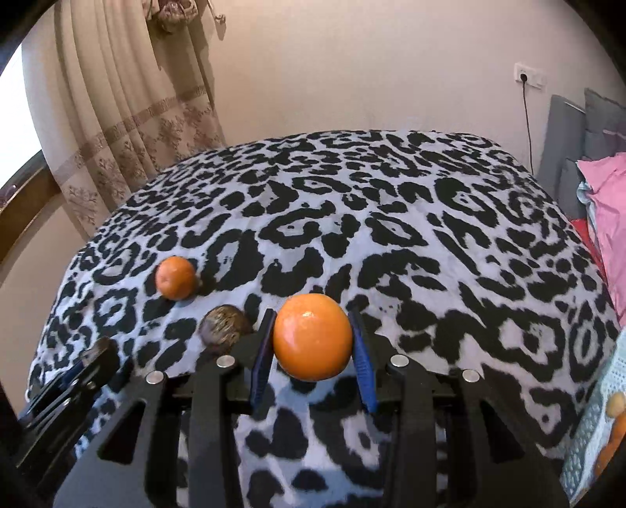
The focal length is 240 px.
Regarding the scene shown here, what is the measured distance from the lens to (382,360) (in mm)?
83

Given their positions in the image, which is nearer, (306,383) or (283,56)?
(306,383)

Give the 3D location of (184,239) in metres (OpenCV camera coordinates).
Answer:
(-0.145, -0.020, 0.251)

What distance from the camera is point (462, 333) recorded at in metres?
0.138

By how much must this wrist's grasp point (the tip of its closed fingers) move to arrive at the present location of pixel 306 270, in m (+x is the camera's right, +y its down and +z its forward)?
(-0.004, -0.025, 0.071)

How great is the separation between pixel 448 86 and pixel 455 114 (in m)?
0.132

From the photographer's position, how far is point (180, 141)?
0.775 m

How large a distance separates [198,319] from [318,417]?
0.412 ft

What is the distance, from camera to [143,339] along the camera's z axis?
0.177 m

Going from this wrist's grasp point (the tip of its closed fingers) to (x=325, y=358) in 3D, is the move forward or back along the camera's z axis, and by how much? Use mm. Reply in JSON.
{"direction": "back", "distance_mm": 33}

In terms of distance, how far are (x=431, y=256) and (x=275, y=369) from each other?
15.2cm

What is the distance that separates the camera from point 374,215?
22.5 centimetres

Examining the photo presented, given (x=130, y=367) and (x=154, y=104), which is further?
(x=154, y=104)

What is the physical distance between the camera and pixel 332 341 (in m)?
0.099

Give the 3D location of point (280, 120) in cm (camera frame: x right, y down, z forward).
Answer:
(-14.0, -64.7, 100.7)

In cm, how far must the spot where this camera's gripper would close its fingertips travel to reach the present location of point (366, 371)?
5.2

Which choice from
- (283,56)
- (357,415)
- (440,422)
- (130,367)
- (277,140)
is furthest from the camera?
(283,56)

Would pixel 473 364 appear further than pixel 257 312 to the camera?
No

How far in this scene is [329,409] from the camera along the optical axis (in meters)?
0.126

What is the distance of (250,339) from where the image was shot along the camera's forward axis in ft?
0.317

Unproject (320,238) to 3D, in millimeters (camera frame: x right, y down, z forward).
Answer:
(9, -16, 217)

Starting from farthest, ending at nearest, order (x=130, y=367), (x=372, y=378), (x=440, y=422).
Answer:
(x=130, y=367) > (x=440, y=422) > (x=372, y=378)

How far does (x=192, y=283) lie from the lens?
199mm

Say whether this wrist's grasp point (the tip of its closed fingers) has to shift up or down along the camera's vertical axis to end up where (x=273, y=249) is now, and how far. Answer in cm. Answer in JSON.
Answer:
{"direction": "up", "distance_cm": 4.3}

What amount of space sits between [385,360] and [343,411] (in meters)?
0.069

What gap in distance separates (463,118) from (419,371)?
1152 millimetres

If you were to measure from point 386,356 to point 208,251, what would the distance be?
20.4 centimetres
